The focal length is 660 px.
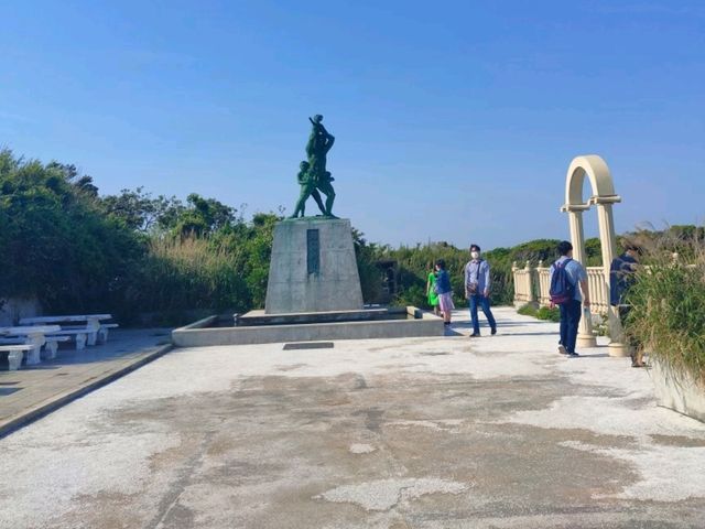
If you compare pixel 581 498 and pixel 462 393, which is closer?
pixel 581 498

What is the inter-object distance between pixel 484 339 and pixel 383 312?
14.0 feet

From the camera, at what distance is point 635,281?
688 centimetres

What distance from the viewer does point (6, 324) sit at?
16422mm

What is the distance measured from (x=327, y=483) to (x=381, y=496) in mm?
438

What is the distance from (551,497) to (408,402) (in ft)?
9.32

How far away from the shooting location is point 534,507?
3658 millimetres

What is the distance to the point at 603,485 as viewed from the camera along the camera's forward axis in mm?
3965

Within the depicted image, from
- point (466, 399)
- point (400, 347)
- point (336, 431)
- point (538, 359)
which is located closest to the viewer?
point (336, 431)

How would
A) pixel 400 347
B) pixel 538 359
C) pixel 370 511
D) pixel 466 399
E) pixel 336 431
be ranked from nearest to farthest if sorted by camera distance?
pixel 370 511
pixel 336 431
pixel 466 399
pixel 538 359
pixel 400 347

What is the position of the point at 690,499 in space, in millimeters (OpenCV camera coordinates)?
(1889, 1316, 3688)

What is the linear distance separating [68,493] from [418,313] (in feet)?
38.9

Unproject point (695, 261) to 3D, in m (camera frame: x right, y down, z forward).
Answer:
(2.98, -0.02, 5.71)

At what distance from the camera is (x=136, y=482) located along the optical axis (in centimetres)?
439

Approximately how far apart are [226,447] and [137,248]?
17201mm

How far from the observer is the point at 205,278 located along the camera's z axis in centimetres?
2134

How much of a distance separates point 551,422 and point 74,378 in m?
6.40

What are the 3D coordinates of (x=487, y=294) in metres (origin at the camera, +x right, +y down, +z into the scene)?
(2.43, 0.54, 11.85)

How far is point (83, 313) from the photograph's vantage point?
2039cm

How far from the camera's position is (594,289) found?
14703 mm

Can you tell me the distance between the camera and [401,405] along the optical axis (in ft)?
21.3

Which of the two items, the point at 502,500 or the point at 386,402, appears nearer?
the point at 502,500

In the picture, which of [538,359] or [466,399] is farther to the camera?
[538,359]
